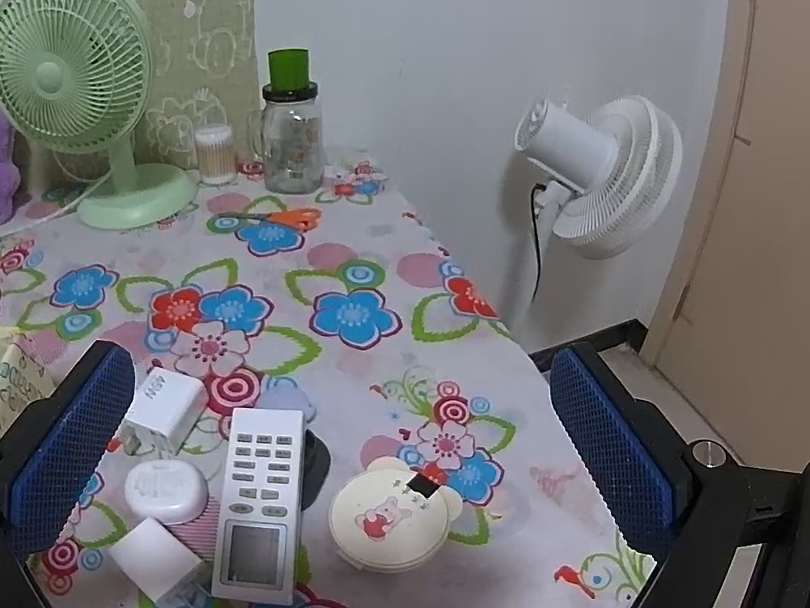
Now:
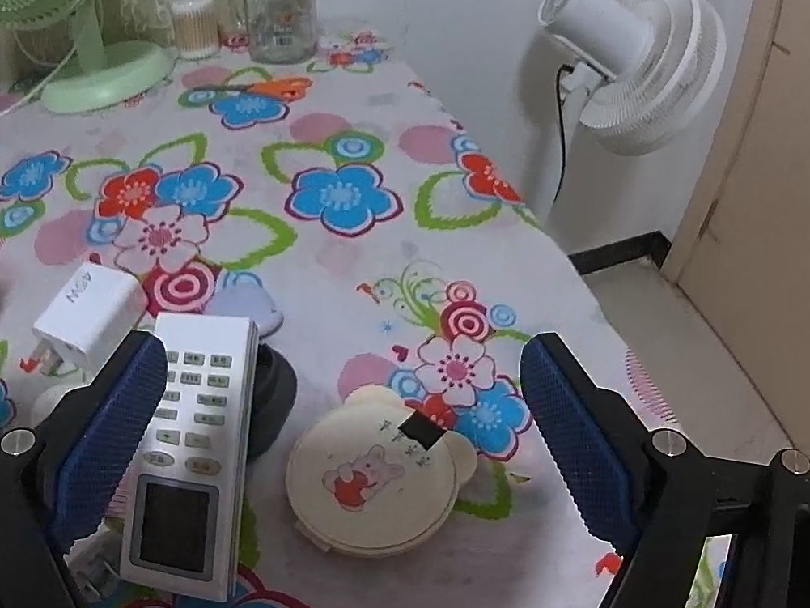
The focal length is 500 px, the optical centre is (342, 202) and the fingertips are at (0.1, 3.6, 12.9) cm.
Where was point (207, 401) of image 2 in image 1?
[276, 468]
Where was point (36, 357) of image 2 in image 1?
[118, 439]
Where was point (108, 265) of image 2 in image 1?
[170, 368]
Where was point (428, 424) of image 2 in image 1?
[427, 482]
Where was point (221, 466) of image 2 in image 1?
[287, 510]
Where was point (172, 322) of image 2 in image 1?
[244, 415]
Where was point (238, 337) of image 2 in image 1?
[295, 423]
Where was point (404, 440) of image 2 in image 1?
[410, 492]
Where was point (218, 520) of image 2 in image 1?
[286, 548]
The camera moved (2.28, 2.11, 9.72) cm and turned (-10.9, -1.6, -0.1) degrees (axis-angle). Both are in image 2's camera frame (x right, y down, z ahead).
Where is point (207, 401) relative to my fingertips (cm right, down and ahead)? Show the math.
Same point in image 1: (276, 468)
Lens distortion: noticeable, but triangulation still works here
With the camera's turn undone = (276, 468) rotated by (10.9, 1.6, 0.1) degrees = (294, 355)
Shift in x = 294 − 207 = 87 px
Pixels from centre = 294 − 342 = -48 px
Depth = (focal length × move right − pixels from centre × move ahead) ÷ shift = (500 × 2.28 − (-48) × 9.72) ÷ 87 = (1140 − (-466.56)) ÷ 87 = 1606.56 ÷ 87 = 18.5 cm
Right of the camera ≈ -5.4 cm
Down from the camera ≈ 8.0 cm
Offset = (right, down, depth) − fingertips = (-5.4, 8.0, 18.5) − (0.1, 3.6, 12.9) = (-5.5, 4.4, 5.6) cm
Between the fingers? no
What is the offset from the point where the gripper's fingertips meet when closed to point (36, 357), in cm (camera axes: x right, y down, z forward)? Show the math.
Same point in image 1: (118, 439)
Lens distortion: too large to triangulate
Estimated depth ≈ 24.2 cm
Right of the camera ≈ -17.9 cm
Down from the camera ≈ 9.0 cm
Offset = (right, down, depth) − fingertips = (-17.9, 9.0, 24.2) − (0.1, 3.6, 12.9) = (-18.0, 5.4, 11.3) cm
Between the fingers? no
